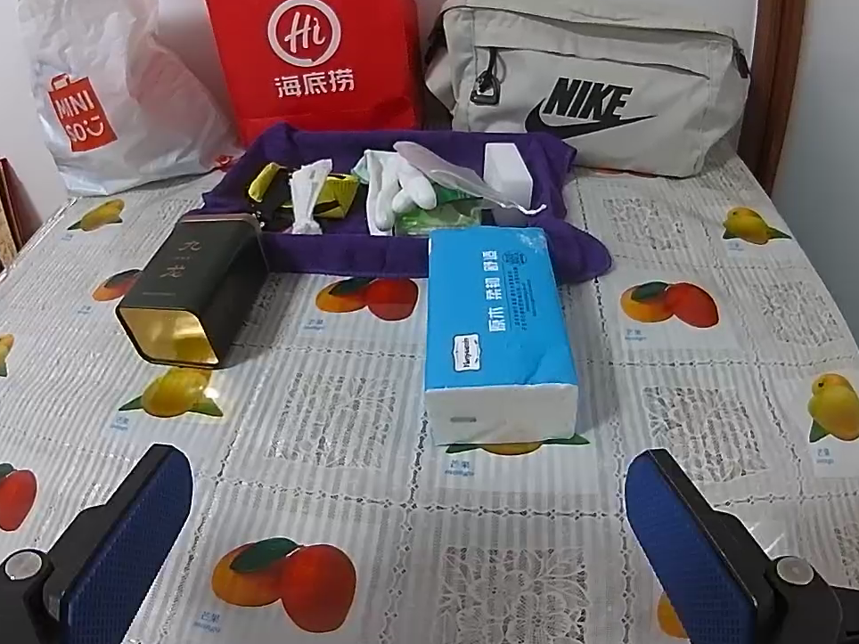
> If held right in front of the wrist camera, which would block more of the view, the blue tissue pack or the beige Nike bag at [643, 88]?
the beige Nike bag
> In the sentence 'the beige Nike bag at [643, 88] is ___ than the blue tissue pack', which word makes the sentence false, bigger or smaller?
smaller
